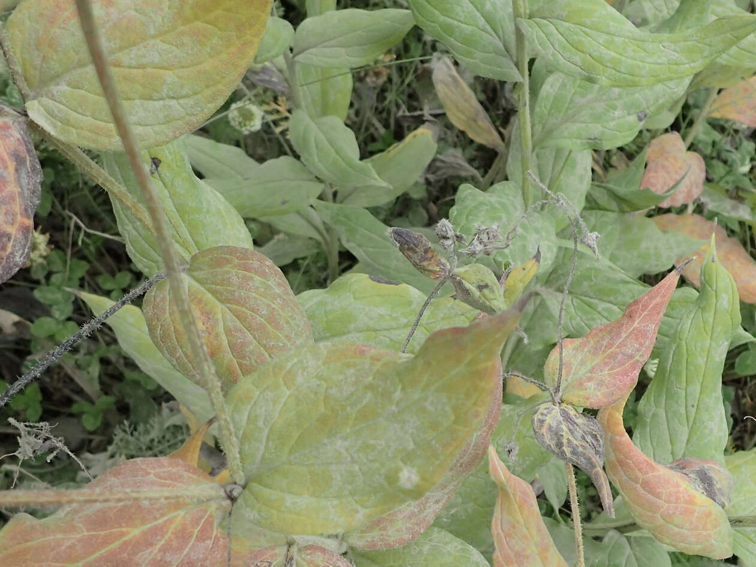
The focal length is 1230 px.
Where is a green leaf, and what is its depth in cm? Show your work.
Pixel: (359, 427)
Edges: (237, 505), (516, 319)
Apparent size = sqrt((516 - 237)^2 + (505 - 319)^2) = 335 px
Physical size ≈ 8.4 cm
Depth = focal length * physical size / apparent size = 1230 * 8.4 / 335 = 30.8 cm
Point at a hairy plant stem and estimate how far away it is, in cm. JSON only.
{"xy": [159, 233], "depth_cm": 28.8}
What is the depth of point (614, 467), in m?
0.415
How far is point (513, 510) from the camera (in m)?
0.422
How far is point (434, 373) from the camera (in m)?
0.285
